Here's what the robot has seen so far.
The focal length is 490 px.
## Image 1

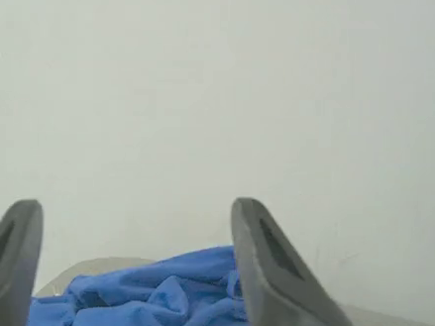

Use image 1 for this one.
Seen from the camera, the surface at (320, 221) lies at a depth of 68.8 centimetres.
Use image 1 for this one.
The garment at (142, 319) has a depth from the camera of 35.2 centimetres.
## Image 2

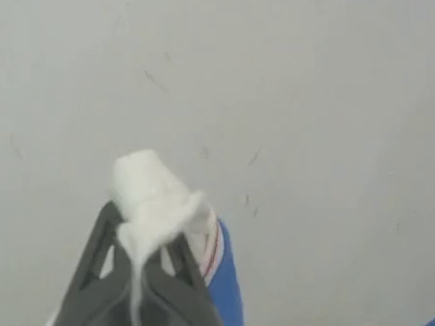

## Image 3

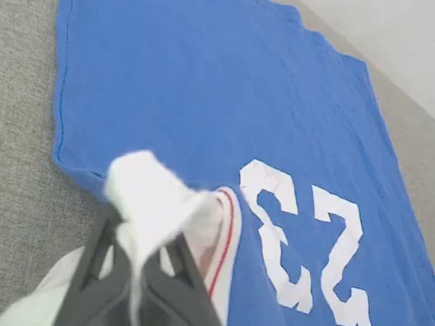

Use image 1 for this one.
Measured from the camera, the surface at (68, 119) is 72.7 centimetres away.
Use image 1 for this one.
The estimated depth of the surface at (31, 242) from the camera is 8.7 centimetres.
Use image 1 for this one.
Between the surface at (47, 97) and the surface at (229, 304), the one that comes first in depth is the surface at (229, 304).
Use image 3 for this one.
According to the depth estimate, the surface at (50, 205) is 18.7 centimetres from the camera.
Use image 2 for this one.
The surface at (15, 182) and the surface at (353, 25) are 38.2 centimetres apart.
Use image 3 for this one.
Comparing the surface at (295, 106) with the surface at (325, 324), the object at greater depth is the surface at (295, 106).
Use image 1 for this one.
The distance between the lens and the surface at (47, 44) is 70.1 centimetres.
